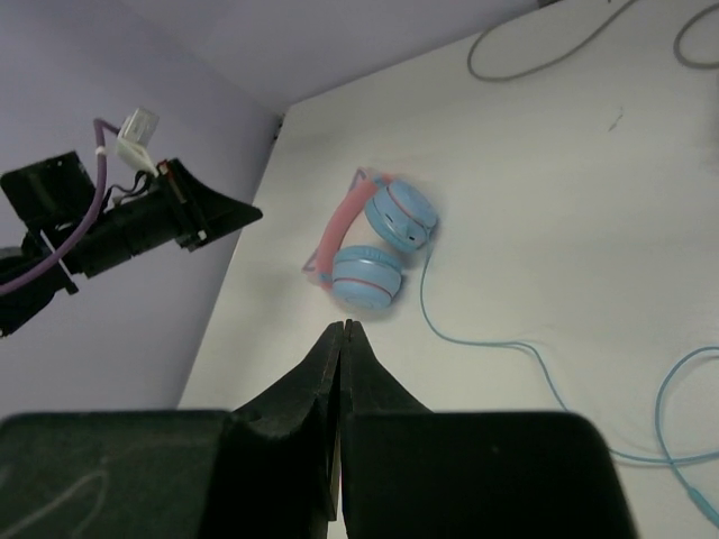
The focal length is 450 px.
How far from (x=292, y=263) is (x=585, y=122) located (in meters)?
0.45

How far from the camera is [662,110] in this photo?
384 millimetres

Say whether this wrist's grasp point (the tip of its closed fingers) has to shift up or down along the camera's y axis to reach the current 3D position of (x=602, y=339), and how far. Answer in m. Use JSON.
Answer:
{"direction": "down", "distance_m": 0.034}

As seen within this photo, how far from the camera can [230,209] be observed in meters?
0.52

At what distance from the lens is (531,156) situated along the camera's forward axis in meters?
0.46

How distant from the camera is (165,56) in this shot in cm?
81.7

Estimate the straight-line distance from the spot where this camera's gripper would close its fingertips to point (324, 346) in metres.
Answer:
0.03

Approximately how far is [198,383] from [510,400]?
574mm

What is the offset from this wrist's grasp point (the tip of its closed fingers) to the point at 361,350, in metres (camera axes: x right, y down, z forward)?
(0.005, 0.001, -0.036)

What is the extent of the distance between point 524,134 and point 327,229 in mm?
282

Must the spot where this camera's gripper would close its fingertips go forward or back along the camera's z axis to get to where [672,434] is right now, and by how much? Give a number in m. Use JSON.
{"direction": "forward", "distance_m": 0.151}

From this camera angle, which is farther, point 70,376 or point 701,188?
point 70,376

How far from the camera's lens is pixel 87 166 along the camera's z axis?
0.74m

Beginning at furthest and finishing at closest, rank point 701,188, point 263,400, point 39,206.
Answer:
point 39,206
point 701,188
point 263,400

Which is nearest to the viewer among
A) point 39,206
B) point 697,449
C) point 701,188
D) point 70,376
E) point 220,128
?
point 697,449

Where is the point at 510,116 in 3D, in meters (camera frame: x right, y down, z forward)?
(0.169, -0.177, 0.501)

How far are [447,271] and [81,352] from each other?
64.1 centimetres

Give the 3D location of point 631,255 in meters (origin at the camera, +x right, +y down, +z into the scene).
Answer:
(0.221, -0.014, 0.359)

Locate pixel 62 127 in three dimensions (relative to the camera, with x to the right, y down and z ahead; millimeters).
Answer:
(-488, -237, 714)

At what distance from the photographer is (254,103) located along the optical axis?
0.94m

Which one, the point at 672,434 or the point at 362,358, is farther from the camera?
the point at 672,434

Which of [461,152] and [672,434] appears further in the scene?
[461,152]

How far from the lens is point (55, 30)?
0.70 m

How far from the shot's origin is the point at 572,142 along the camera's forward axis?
0.43 m

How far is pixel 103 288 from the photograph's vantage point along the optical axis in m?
0.76

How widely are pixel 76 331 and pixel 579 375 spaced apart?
759 millimetres

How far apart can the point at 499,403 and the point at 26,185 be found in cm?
46.1
